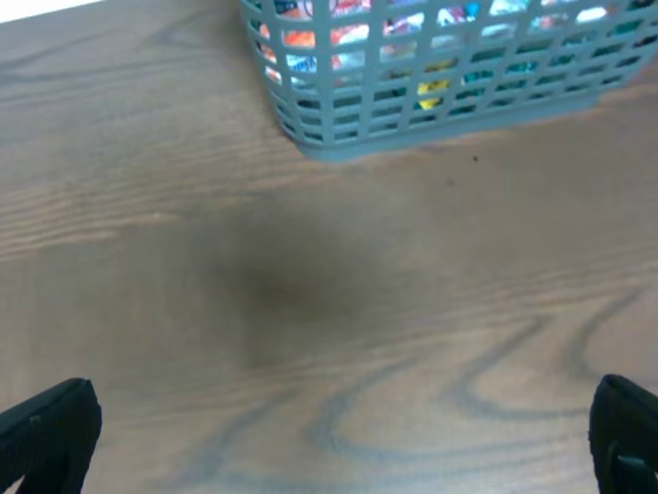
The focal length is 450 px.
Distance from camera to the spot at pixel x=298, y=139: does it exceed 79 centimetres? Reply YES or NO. NO
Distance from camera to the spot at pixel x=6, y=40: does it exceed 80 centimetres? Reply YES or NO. NO
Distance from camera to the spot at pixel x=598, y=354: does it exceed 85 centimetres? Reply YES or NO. NO
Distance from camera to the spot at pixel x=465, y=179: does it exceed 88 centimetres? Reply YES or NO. NO
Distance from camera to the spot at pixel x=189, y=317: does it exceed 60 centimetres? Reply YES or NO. NO
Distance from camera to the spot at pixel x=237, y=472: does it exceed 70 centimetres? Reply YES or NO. NO
